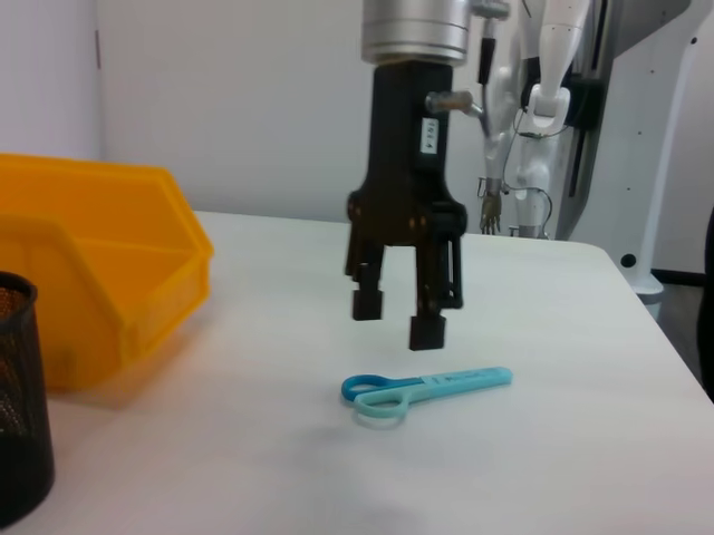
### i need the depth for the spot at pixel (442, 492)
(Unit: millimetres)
approx. 363 millimetres

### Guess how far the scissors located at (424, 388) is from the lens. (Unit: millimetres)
approx. 443 millimetres

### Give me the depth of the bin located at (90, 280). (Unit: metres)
approx. 0.385 metres

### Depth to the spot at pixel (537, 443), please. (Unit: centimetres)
approx. 41.0 centimetres

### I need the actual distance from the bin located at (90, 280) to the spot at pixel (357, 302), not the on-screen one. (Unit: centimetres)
approx. 15.1 centimetres

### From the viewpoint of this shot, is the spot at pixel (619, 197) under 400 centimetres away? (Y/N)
Y

